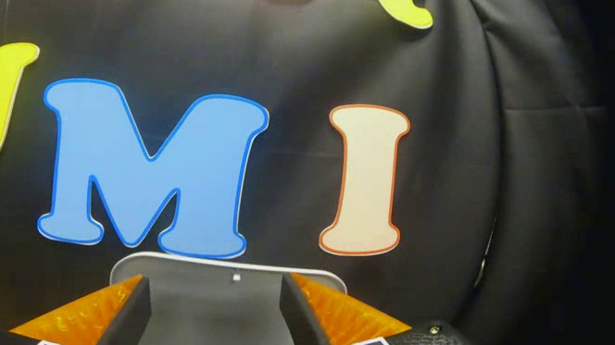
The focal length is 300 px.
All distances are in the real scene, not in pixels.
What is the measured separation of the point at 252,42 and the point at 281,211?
0.324 metres

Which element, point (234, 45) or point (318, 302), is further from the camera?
point (234, 45)

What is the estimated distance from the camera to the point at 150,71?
1.280ft

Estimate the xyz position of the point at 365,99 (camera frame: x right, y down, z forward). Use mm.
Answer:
(111, -145, 517)

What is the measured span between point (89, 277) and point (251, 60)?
0.496 meters

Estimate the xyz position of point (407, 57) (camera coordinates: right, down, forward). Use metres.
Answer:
(0.228, -0.261, 0.560)

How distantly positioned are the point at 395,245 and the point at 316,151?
0.257 m

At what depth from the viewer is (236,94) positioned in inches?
17.26

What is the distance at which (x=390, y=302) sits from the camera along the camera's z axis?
1.765ft

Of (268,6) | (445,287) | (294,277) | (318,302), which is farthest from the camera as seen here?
(445,287)

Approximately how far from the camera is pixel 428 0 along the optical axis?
61.5 centimetres

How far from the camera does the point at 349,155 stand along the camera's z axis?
0.501 metres

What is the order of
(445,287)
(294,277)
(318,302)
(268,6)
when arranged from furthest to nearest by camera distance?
(445,287) > (268,6) > (294,277) > (318,302)

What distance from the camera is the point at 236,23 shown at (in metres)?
0.443

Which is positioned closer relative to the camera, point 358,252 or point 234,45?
point 234,45

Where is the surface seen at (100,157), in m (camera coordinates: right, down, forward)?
(-0.303, -0.022, 0.358)

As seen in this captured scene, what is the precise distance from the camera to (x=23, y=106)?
30.3 centimetres

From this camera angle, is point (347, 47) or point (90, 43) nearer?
point (90, 43)

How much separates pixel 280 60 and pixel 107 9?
1.100 feet

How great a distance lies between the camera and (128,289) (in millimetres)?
119

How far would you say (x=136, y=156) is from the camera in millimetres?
379

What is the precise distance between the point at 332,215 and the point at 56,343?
0.452m

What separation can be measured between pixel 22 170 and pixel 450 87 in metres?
0.865
